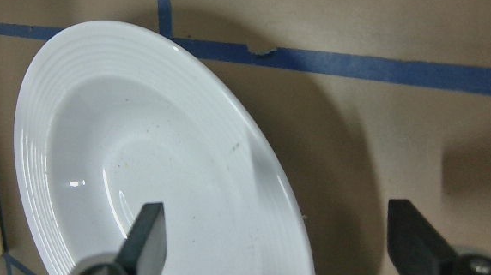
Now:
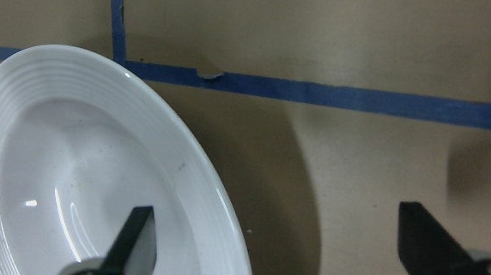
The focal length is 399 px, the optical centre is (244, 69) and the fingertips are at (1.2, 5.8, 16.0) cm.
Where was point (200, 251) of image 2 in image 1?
[255, 236]
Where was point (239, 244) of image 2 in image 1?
[299, 229]
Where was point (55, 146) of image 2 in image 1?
[102, 126]
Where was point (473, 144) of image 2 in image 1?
out of view
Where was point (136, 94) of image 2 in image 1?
[187, 70]
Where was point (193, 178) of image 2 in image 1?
[247, 159]
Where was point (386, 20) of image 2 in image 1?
out of view
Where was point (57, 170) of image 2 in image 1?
[105, 150]
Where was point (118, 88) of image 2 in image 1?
[166, 66]
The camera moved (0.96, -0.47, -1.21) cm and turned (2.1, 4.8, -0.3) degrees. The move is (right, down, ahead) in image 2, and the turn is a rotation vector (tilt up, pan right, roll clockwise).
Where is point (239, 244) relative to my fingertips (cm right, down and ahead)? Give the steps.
Match in image 1: (299, 229)
Lens distortion: small
Without the rotation = (299, 229) rotated by (-2.1, -4.8, 0.3) degrees = (265, 245)
Disparity in x = 265 - 239 = 26 px
Pixels from centre = 265 - 244 = 21 px
Depth = (focal length · move right - pixels from centre · move ahead) / disparity = (399 · 0.96 - 21 · (-1.21)) / 26 = (383.04 - (-25.41)) / 26 = 408.45 / 26 = 15.7 cm
Right of the camera = (x - centre x) · depth / focal length = (239 - 244) · 15.7 / 399 = -0.2 cm
Down from the camera = (y - centre y) · depth / focal length = (244 - 69) · 15.7 / 399 = 6.9 cm
From the fingertips = (right, down, depth) - fingertips = (-0.2, 6.9, 15.7) - (1.2, 5.8, 16.0) = (-1.4, 1.1, -0.3) cm
If I closed now, would that point be between the fingertips? maybe
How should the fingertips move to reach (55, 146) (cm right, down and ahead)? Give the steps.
Match in image 1: (102, 126)
Lens distortion: small
Without the rotation = (102, 126) rotated by (-2.1, -4.8, 0.3) degrees = (62, 142)
Disparity in x = 62 - 55 = 7 px, too small to triangulate
Depth ≈ 25.2 cm
Right of the camera = (x - centre x) · depth / focal length = (55 - 244) · 25.2 / 399 = -11.9 cm
Down from the camera = (y - centre y) · depth / focal length = (146 - 69) · 25.2 / 399 = 4.9 cm
From the fingertips = (right, down, depth) - fingertips = (-11.9, 4.9, 25.2) - (1.2, 5.8, 16.0) = (-13.1, -0.9, 9.2) cm
If I closed now, would that point be between the fingertips? no
